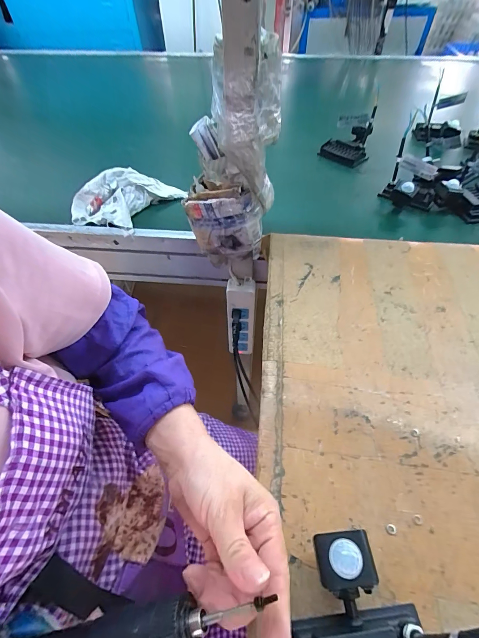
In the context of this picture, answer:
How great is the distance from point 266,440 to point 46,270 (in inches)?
10.53

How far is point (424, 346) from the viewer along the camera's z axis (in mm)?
416

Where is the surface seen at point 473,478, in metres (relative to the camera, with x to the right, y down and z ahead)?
(0.237, 0.162, 0.315)

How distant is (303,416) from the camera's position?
0.355 meters

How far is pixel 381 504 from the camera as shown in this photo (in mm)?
304

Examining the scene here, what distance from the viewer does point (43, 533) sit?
22.2 cm

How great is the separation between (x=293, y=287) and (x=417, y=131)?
30.54 inches

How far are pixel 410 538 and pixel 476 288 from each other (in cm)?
37.2

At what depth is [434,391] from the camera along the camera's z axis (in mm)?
375

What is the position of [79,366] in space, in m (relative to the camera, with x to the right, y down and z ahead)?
(-0.163, 0.048, 0.317)

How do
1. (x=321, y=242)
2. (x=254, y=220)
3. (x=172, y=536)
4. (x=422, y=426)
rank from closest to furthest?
(x=422, y=426)
(x=172, y=536)
(x=254, y=220)
(x=321, y=242)

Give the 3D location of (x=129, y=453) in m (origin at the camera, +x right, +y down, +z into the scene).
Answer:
(-0.134, 0.164, 0.379)

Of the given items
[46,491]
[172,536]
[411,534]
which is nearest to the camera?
[46,491]

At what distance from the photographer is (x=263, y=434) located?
0.345 metres

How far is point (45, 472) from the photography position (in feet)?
0.719

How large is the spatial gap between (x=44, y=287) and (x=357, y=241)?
0.493 m

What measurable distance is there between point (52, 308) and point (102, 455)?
182mm

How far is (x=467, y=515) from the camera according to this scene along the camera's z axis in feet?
0.977

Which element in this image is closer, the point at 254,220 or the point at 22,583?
the point at 22,583

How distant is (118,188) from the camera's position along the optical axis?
0.636m

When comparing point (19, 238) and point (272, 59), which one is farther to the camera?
point (272, 59)

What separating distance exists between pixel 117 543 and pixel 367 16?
2.783 m

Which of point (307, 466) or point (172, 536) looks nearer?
point (307, 466)
